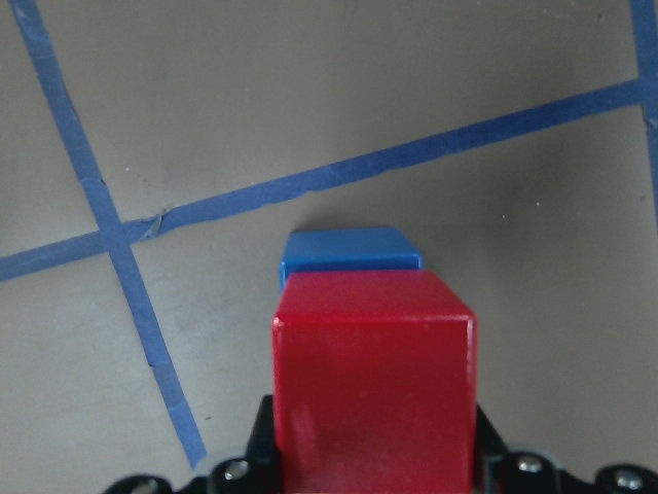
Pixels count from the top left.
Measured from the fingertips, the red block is 6.0 centimeters away.
